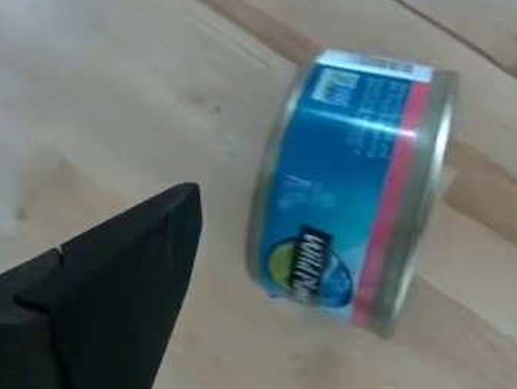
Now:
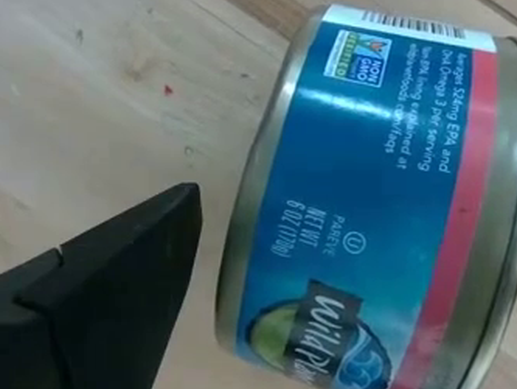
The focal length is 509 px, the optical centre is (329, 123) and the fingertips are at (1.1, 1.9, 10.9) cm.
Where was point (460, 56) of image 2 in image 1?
[402, 85]
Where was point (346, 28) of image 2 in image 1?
[330, 67]
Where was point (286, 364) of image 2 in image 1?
[289, 284]
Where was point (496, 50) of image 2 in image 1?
[429, 80]
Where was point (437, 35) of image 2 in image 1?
[392, 70]
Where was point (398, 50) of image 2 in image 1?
[362, 82]
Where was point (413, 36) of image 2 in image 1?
[374, 72]
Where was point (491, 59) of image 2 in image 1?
[424, 87]
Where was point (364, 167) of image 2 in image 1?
[334, 154]
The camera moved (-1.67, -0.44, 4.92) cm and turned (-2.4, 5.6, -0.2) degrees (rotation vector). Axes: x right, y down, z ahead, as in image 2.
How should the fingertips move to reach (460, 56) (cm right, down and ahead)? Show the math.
Match in image 1: (402, 85)
Lens distortion: small
With the camera's turn undone = (402, 85) rotated by (2.4, -5.6, 0.2) degrees = (352, 64)
Shift in x = 352 - 460 = -108 px
Pixels from centre = 352 - 329 = 23 px
Depth = (focal length * move right - pixels from centre * move ahead) / shift = (509 * (-1.67) - 23 * 4.92) / (-108) = (-850.03 - 113.16) / (-108) = -963.19 / (-108) = 8.9 cm
Right of the camera = (x - centre x) * depth / focal length = (460 - 329) * 8.9 / 509 = 2.3 cm
Down from the camera = (y - centre y) * depth / focal length = (56 - 123) * 8.9 / 509 = -1.2 cm
Offset = (right, down, depth) - fingertips = (2.3, -1.2, 8.9) - (1.1, 1.9, 10.9) = (1.2, -3.1, -2.0) cm
Would closing now pinch that exact spot? no
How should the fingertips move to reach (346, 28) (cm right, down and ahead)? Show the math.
Match in image 1: (330, 67)
Lens distortion: small
With the camera's turn undone = (330, 67) rotated by (2.4, -5.6, 0.2) degrees = (280, 45)
Shift in x = 280 - 346 = -66 px
Pixels from centre = 280 - 329 = -49 px
Depth = (focal length * move right - pixels from centre * move ahead) / shift = (509 * (-1.67) - (-49) * 4.92) / (-66) = (-850.03 - (-241.08)) / (-66) = -608.95 / (-66) = 9.2 cm
Right of the camera = (x - centre x) * depth / focal length = (346 - 329) * 9.2 / 509 = 0.3 cm
Down from the camera = (y - centre y) * depth / focal length = (28 - 123) * 9.2 / 509 = -1.7 cm
Offset = (right, down, depth) - fingertips = (0.3, -1.7, 9.2) - (1.1, 1.9, 10.9) = (-0.8, -3.6, -1.7) cm
Would closing now pinch that exact spot? no
